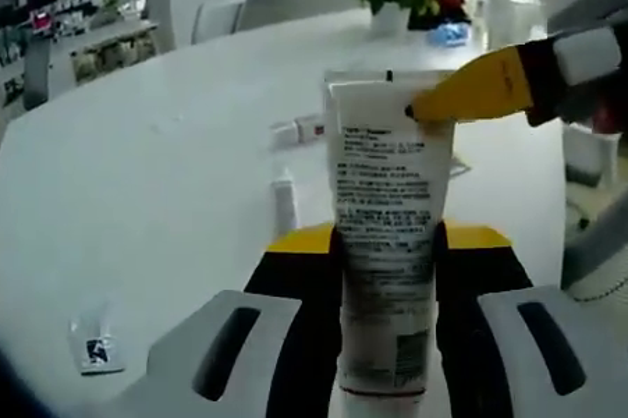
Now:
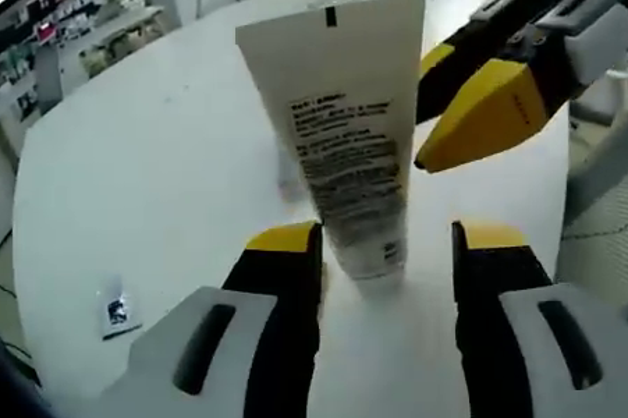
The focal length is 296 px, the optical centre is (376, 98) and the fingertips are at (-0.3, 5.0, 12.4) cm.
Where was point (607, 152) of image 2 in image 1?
[607, 228]
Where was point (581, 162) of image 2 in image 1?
[575, 226]
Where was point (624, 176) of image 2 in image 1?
[619, 249]
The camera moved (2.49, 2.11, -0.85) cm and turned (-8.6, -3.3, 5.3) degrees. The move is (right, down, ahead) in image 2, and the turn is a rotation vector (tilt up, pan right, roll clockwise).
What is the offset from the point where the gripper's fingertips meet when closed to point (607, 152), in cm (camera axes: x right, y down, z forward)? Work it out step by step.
In image 1: (607, 228)
Lens distortion: too large to triangulate
Depth by eye ≈ 19.8 cm
Right of the camera ≈ 20.4 cm
Down from the camera ≈ 4.8 cm
Offset = (right, down, depth) − fingertips = (20.4, 4.8, 19.8) − (-0.3, 5.0, 12.4) = (20.7, -0.2, 7.4) cm
Between the fingers? no
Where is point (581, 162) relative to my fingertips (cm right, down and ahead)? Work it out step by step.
In image 1: (575, 226)
Lens distortion: too large to triangulate
Depth by eye ≈ 23.6 cm
Right of the camera ≈ 20.3 cm
Down from the camera ≈ 6.3 cm
Offset = (right, down, depth) − fingertips = (20.3, 6.3, 23.6) − (-0.3, 5.0, 12.4) = (20.6, 1.3, 11.2) cm
Between the fingers? no
